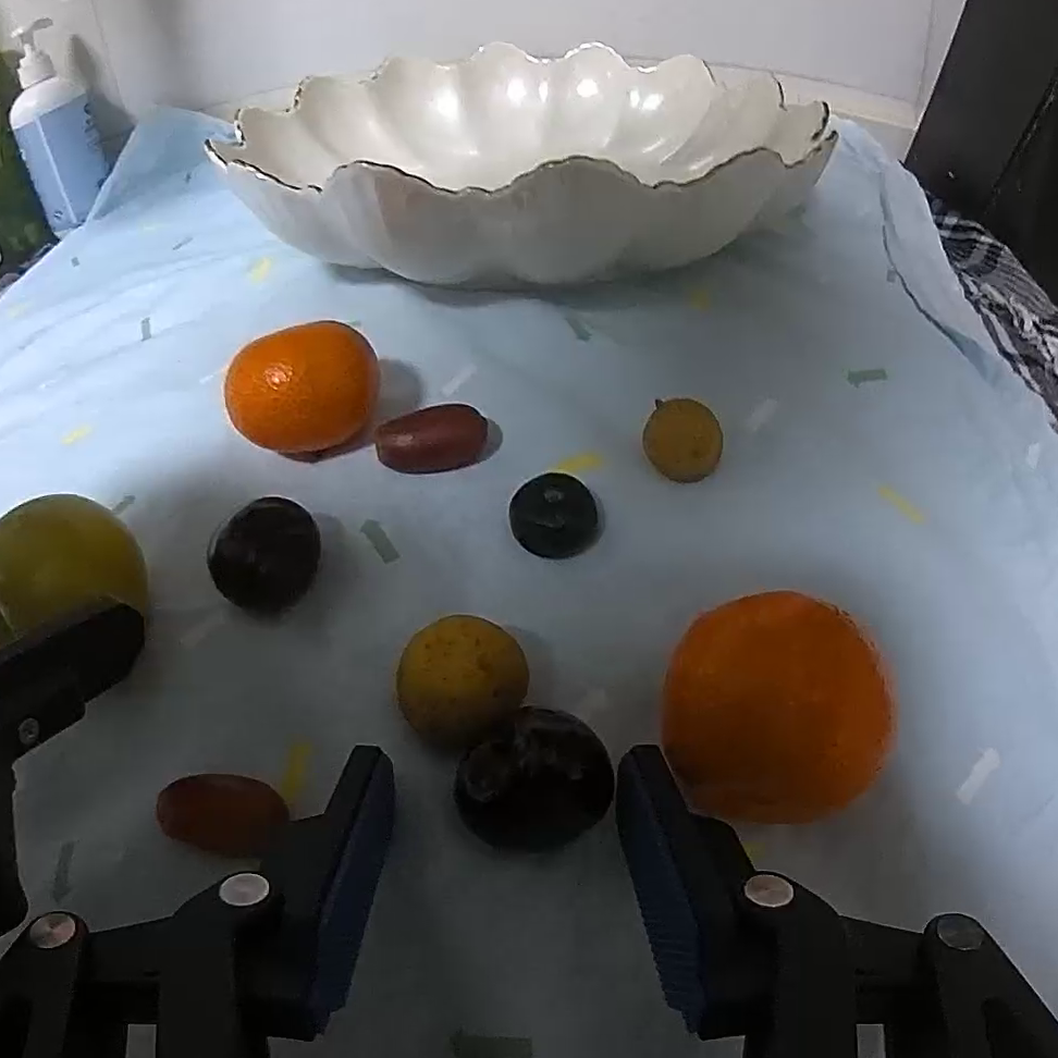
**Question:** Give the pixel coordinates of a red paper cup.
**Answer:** I don't see a red paper cup.

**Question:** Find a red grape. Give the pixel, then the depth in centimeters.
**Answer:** <221, 810>, 12 cm

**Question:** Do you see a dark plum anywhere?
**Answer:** yes

